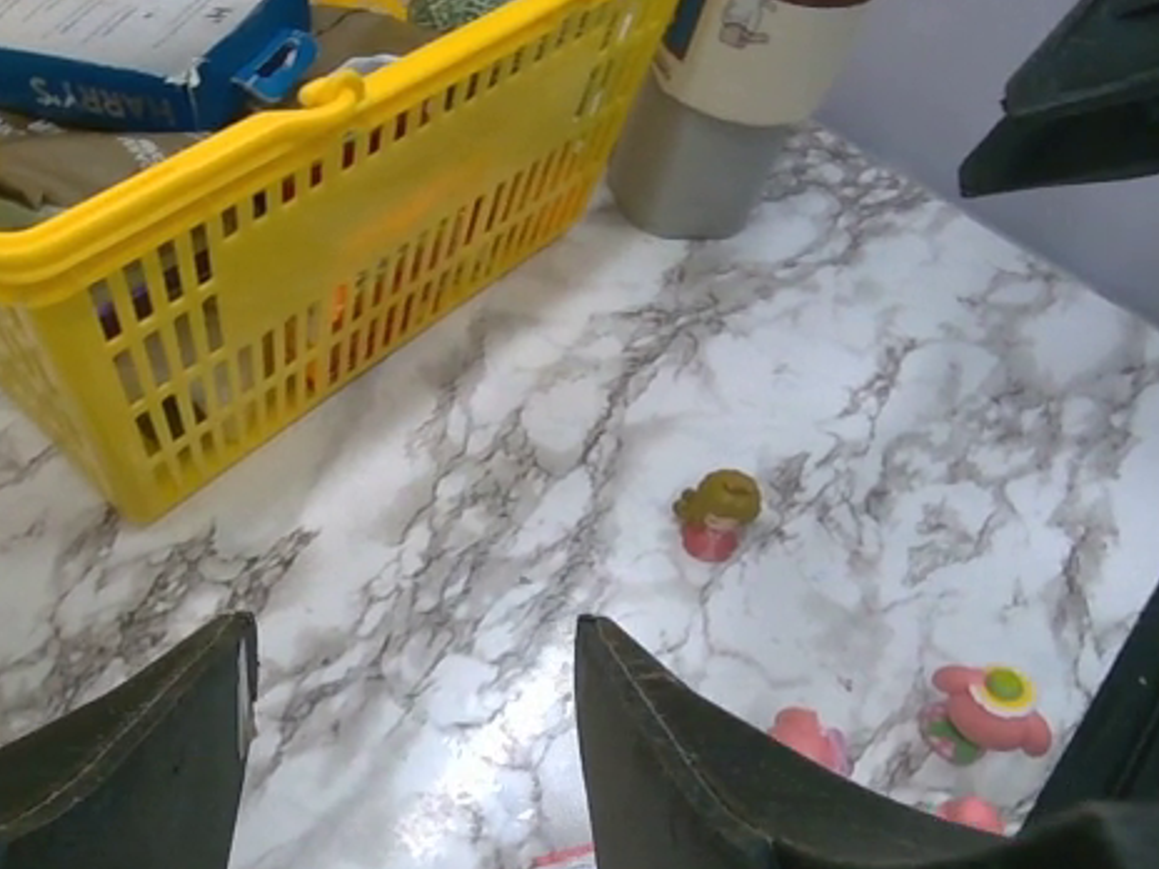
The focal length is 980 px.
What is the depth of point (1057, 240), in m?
0.753
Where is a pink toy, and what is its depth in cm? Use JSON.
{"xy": [987, 712], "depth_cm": 47.2}
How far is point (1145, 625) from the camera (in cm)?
57.5
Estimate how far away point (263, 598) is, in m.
0.523
